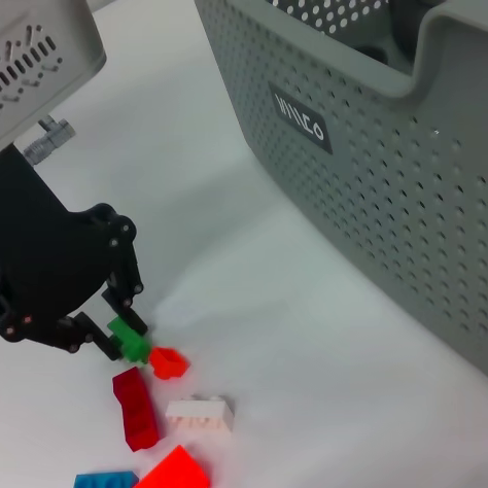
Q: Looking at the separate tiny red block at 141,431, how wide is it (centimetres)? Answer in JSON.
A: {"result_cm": 1.6}
